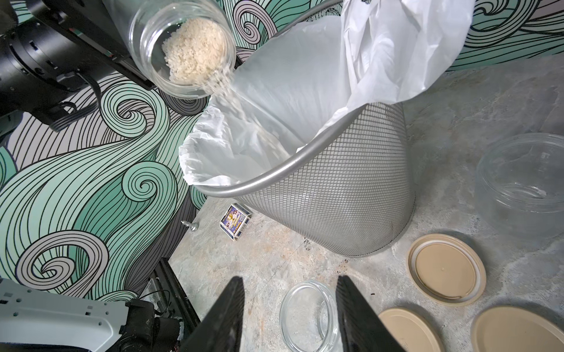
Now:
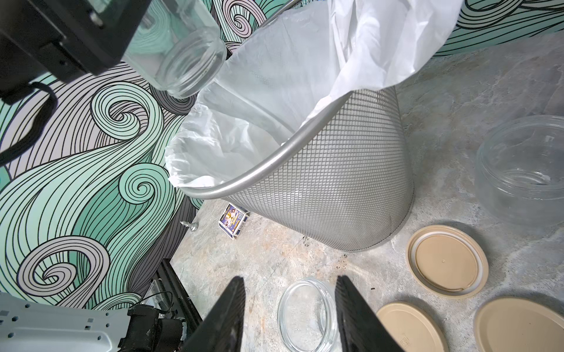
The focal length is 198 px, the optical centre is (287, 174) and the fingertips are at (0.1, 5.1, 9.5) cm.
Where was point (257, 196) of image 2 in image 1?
[270, 197]
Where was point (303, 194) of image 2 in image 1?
[313, 198]
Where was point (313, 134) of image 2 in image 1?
[329, 141]
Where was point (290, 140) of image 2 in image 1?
[308, 146]
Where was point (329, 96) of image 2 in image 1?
[346, 107]
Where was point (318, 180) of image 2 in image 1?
[328, 184]
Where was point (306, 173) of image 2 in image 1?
[319, 177]
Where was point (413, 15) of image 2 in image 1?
[424, 38]
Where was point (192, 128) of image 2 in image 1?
[205, 129]
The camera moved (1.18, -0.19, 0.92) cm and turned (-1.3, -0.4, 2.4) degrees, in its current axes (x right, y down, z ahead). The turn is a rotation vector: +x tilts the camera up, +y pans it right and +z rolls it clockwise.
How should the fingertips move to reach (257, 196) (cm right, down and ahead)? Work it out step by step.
In image 1: (270, 197)
Lens distortion: small
With the camera's turn undone = (270, 197) rotated by (1.3, 0.4, -2.4) degrees = (272, 193)
Disparity in x = 272 - 257 = 15 px
Pixels from centre = 272 - 287 = -15 px
Depth = (focal length · move right - pixels from centre · move ahead) / disparity = (198 · 1.18 - (-15) · 0.92) / 15 = (233.64 - (-13.8)) / 15 = 247.44 / 15 = 16.5 cm
Right of the camera = (x - centre x) · depth / focal length = (257 - 287) · 16.5 / 198 = -2.5 cm
Down from the camera = (y - centre y) · depth / focal length = (196 - 174) · 16.5 / 198 = 1.8 cm
From the fingertips = (right, down, depth) - fingertips = (-2.5, 1.8, 16.5) - (0.1, 5.1, 9.5) = (-2.6, -3.3, 7.0) cm
Between the fingers? no
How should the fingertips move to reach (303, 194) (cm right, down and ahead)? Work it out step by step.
In image 1: (313, 198)
Lens distortion: small
With the camera's turn undone = (313, 198) rotated by (1.3, 0.4, -2.4) degrees = (315, 192)
Disparity in x = 315 - 303 = 12 px
Pixels from centre = 315 - 287 = 28 px
Depth = (focal length · move right - pixels from centre · move ahead) / disparity = (198 · 1.18 - 28 · 0.92) / 12 = (233.64 - 25.76) / 12 = 207.88 / 12 = 17.3 cm
Right of the camera = (x - centre x) · depth / focal length = (303 - 287) · 17.3 / 198 = 1.4 cm
Down from the camera = (y - centre y) · depth / focal length = (194 - 174) · 17.3 / 198 = 1.7 cm
From the fingertips = (right, down, depth) - fingertips = (1.4, 1.7, 17.3) - (0.1, 5.1, 9.5) = (1.3, -3.4, 7.8) cm
Between the fingers? no
